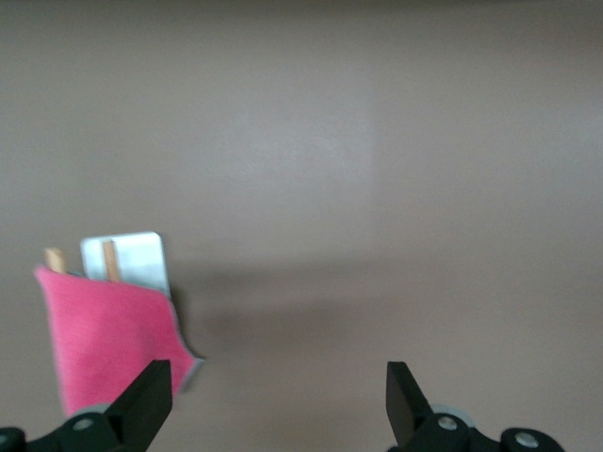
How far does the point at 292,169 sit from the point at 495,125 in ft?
0.99

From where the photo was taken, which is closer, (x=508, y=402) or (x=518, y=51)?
(x=518, y=51)

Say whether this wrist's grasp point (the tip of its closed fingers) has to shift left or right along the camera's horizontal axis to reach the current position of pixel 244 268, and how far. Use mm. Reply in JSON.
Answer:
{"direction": "left", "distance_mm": 75}

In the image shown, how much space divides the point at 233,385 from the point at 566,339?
1.688 ft

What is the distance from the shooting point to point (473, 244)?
0.54 metres

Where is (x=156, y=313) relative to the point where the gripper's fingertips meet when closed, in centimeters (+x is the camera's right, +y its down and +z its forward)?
(-18.3, 4.7, 31.2)

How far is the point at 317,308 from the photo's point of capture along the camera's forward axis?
53.4 centimetres

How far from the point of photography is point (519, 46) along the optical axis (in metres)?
0.52

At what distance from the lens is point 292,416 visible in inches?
21.48

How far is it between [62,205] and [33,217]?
43 mm

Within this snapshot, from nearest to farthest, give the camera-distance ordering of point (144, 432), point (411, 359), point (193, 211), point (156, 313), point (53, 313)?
point (144, 432) < point (53, 313) < point (156, 313) < point (193, 211) < point (411, 359)

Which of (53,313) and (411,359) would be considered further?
(411,359)

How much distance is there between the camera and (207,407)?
0.54 m

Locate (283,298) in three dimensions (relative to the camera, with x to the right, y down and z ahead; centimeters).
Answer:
(-3.1, 9.8, 53.0)

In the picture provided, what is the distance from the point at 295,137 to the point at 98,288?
1.020 feet

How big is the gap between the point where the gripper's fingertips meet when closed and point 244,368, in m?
0.41

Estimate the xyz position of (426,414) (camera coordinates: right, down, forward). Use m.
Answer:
(0.038, 0.057, 0.112)

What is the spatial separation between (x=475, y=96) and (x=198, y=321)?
1.685 ft

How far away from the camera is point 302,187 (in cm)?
51.8

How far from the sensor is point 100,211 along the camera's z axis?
50.5cm

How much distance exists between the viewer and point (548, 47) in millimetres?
521

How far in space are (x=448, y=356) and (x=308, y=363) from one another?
212 mm

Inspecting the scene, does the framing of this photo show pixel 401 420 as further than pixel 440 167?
No

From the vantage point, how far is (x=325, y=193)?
52.1cm

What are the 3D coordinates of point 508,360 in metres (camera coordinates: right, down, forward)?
(0.313, 0.200, 0.557)

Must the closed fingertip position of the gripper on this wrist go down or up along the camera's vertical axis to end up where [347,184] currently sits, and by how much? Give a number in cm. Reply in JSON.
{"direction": "up", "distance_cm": 12.8}

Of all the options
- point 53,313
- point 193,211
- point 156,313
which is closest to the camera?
point 53,313
